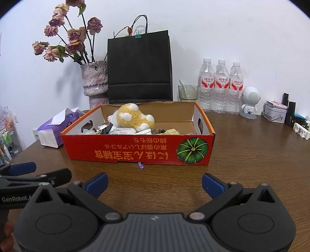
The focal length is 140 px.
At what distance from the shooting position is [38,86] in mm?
751

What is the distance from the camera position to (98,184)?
111mm

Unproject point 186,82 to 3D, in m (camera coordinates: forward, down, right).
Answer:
(0.581, -0.248, 0.139)

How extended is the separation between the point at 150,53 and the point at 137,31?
18.4 cm

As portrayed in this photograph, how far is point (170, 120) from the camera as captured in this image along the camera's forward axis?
47.0 cm

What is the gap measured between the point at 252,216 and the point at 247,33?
0.701 meters

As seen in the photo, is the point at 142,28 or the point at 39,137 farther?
the point at 142,28

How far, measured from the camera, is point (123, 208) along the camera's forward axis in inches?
7.83

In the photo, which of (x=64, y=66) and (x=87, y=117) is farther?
(x=64, y=66)

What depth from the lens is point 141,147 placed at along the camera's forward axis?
0.878ft

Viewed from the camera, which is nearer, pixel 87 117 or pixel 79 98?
pixel 87 117

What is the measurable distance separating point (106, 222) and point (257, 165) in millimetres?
324

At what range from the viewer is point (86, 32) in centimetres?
38.5

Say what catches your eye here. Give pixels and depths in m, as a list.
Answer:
- red cardboard box (135,151): 0.274 m

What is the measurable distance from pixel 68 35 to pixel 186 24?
1.564ft

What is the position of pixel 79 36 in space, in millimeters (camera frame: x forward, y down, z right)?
(374, -383, -280)

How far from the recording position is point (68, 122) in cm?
39.2

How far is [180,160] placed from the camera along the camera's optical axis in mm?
276
